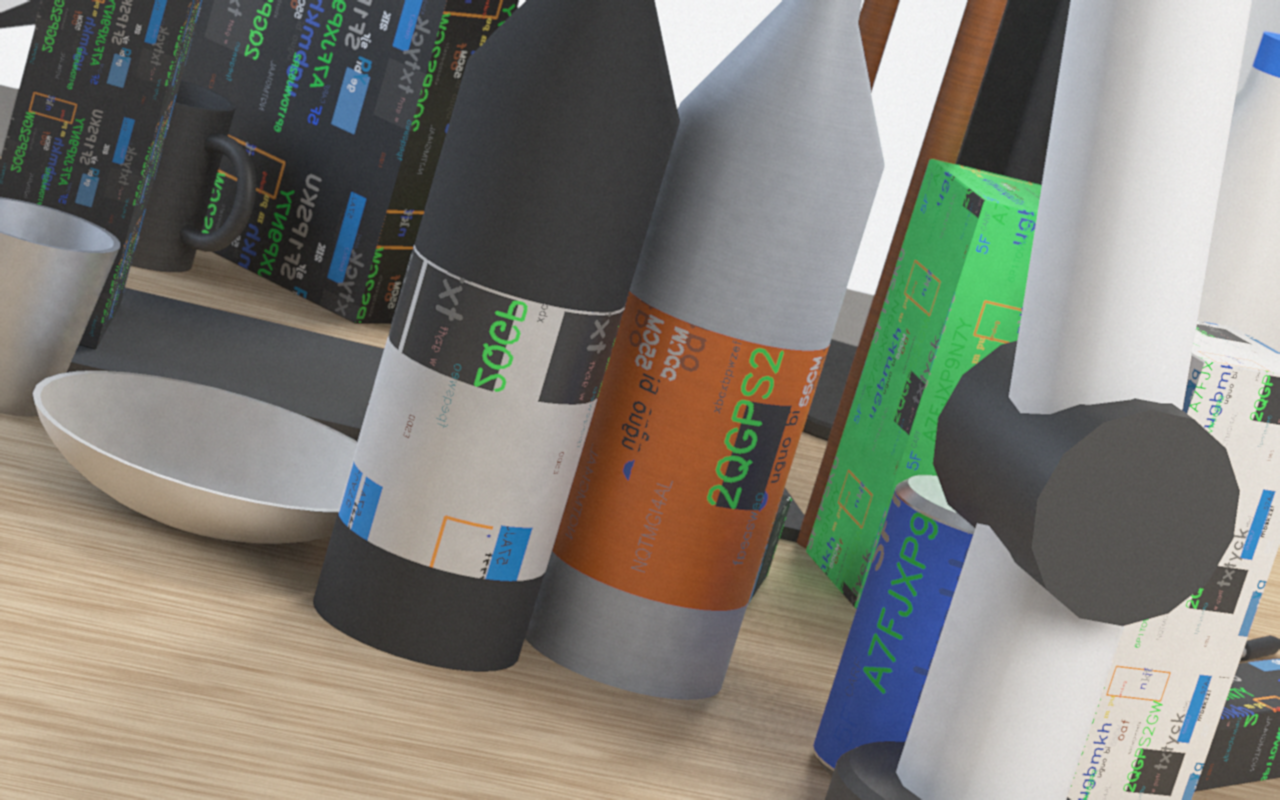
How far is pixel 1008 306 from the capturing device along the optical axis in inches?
73.10

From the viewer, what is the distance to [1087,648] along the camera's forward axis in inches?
59.26

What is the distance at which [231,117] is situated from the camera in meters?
2.120

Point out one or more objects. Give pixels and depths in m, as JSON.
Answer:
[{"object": "plug", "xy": [1260, 647], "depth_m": 2.002}]

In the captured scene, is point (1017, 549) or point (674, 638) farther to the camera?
point (674, 638)

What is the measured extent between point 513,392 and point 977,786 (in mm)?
243

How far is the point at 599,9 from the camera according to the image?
1.578 meters

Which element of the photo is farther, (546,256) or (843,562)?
(843,562)

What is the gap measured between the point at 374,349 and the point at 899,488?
19.87 inches

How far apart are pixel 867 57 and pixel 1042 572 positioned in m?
0.639

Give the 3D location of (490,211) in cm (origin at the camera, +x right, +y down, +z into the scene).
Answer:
(-5.8, -7.4, 158.1)

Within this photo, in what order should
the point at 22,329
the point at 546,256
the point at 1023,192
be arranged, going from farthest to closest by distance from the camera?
the point at 1023,192
the point at 22,329
the point at 546,256

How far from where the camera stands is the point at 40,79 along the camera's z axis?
1874 mm

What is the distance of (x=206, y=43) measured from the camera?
219.1cm

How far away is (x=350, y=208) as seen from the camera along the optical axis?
2131mm

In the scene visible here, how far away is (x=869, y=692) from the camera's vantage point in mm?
1618

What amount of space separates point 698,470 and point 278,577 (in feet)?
0.596

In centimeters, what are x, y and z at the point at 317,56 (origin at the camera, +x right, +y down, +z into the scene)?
(-17.1, -18.2, 214.4)
